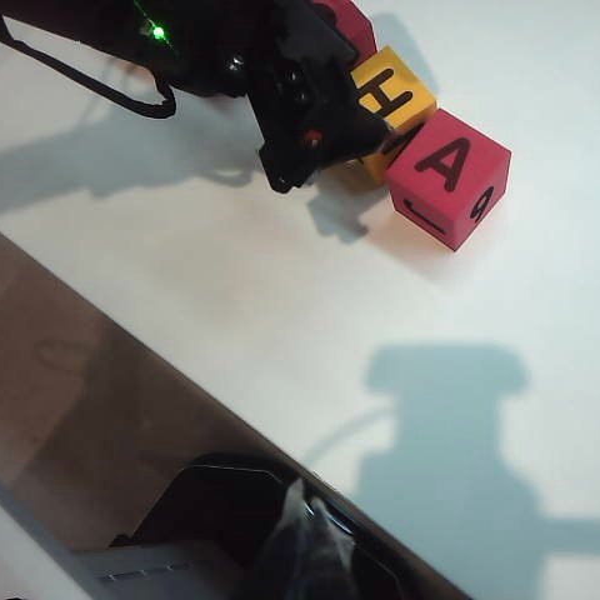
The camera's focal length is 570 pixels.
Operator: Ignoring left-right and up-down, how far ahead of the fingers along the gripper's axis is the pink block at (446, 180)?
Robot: 240 millimeters
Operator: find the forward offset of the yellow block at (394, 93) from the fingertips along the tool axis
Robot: 286 millimeters
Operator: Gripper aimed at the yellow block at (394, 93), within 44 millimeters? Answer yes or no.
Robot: Yes
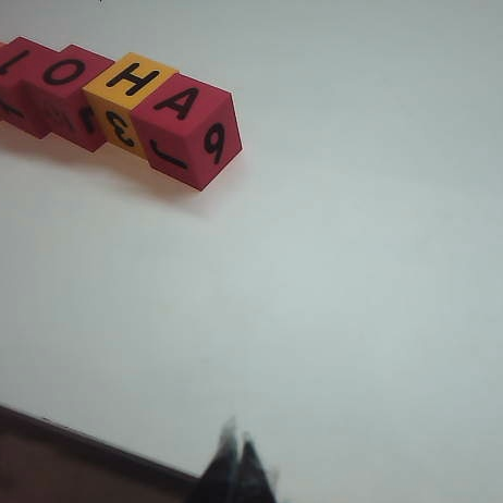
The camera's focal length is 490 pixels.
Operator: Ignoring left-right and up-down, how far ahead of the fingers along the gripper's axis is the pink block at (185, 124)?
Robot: 257 millimeters
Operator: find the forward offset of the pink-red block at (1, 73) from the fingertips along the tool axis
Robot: 325 millimeters
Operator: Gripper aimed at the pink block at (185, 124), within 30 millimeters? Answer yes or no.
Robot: No
